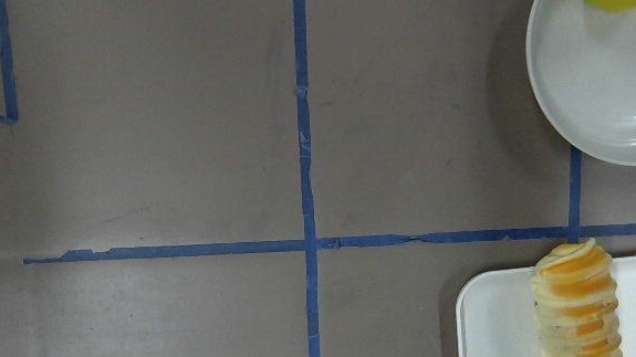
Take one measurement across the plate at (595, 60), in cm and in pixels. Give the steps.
Physical size ≈ 12.4 cm
Opposite edges: (596, 8), (596, 156)
Size in pixels = 156 − 8 = 148 px
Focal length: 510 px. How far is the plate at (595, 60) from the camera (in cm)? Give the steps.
Distance from the camera = focal length × physical size / size in pixels = 510 × 12.4 / 148 = 42.7 cm
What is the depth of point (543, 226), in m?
0.46
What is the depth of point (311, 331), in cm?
46.6
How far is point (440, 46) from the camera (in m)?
0.43
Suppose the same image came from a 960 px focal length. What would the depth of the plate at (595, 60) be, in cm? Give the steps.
Distance from the camera = focal length × physical size / size in pixels = 960 × 12.4 / 148 = 80.4 cm
